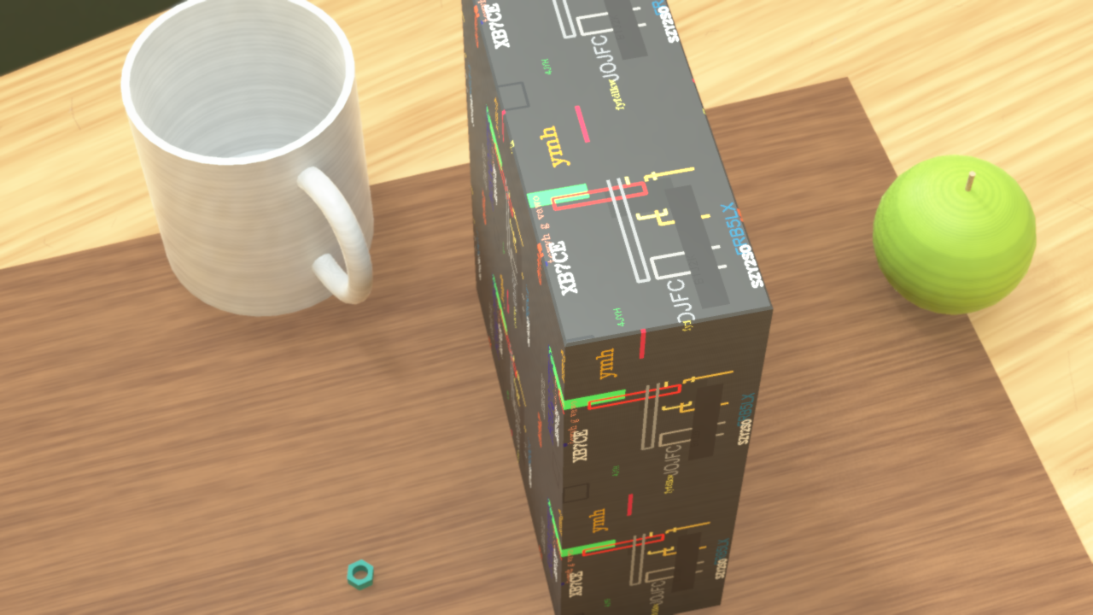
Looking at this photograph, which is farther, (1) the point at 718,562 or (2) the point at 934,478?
(2) the point at 934,478

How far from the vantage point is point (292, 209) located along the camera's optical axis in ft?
2.457

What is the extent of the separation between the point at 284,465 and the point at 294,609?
0.210 ft

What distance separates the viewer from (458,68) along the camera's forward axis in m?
0.884

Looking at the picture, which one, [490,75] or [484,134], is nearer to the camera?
[490,75]

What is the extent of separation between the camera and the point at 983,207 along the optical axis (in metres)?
0.760

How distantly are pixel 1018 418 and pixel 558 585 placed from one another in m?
0.214

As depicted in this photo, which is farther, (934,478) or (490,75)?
(934,478)

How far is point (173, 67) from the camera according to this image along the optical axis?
78.1 cm

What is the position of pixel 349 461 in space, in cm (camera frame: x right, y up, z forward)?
(-7.9, -6.2, 76.3)

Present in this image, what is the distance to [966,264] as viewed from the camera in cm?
75.8

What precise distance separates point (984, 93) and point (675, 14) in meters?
0.149

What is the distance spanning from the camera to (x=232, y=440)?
0.769 metres

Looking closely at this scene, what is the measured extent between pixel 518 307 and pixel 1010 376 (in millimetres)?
245

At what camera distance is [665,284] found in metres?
0.563

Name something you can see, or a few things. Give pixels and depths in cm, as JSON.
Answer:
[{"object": "nut", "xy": [359, 568], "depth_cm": 73.4}]

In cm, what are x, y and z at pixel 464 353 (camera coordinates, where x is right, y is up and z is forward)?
(-3.4, -1.9, 79.2)

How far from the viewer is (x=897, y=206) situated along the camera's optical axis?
77.3 cm
